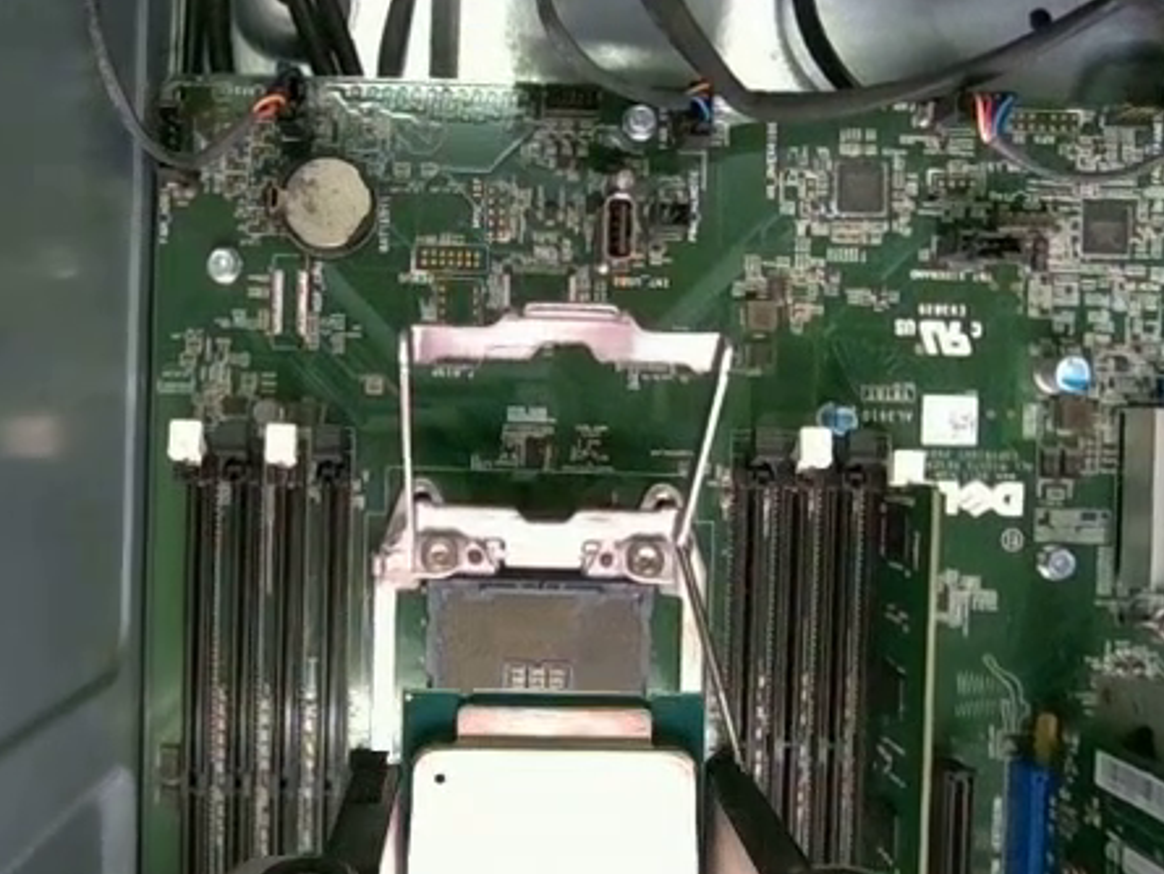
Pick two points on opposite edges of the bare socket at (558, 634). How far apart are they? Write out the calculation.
Real span ~ 5.6 cm
Opposite edges: (427, 634), (673, 634)
Span in pixels = 673 - 427 = 246 px
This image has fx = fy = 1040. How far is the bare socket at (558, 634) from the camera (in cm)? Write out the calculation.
Depth = focal length * real span / span in pixels = 1040 * 5.6 / 246 = 23.7 cm
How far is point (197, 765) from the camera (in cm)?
23.6
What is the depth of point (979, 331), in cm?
24.0
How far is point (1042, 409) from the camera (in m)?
0.24
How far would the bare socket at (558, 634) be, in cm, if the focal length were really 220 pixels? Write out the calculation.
Depth = focal length * real span / span in pixels = 220 * 5.6 / 246 = 5.0 cm
